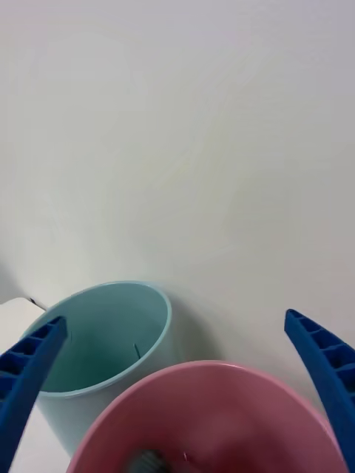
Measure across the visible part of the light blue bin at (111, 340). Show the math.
Actual size ≈ 15.6 cm
Edge pixels: (37, 402), (162, 293)
Apparent size = sqrt((162 - 37)^2 + (402 - 293)^2) = 166 px
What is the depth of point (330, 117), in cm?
18.0
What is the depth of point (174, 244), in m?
0.325
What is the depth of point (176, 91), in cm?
24.1
